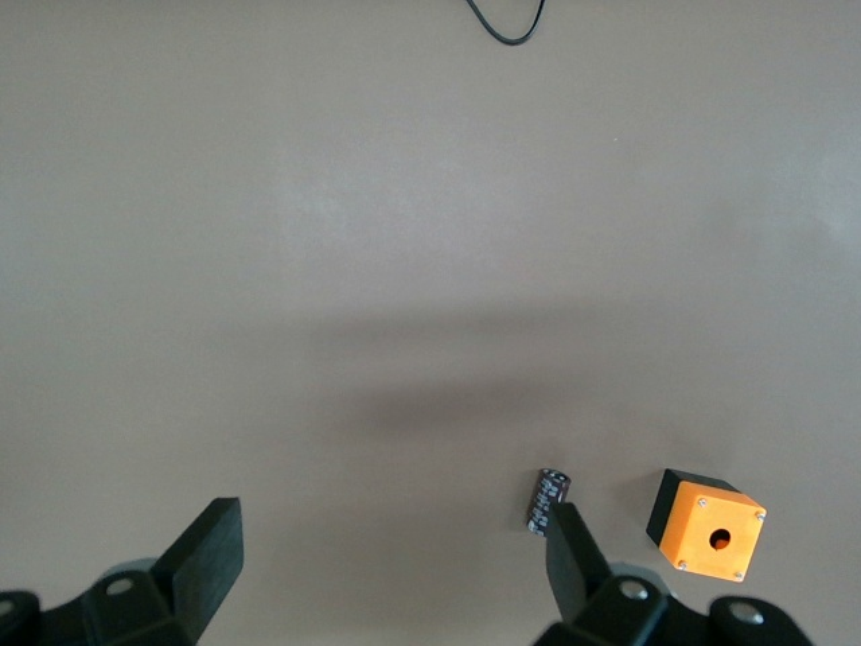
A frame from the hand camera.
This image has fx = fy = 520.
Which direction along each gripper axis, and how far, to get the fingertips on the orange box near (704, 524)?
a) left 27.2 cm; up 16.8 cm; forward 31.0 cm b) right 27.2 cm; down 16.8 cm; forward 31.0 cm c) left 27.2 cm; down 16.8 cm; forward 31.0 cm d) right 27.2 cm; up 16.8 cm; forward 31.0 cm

b

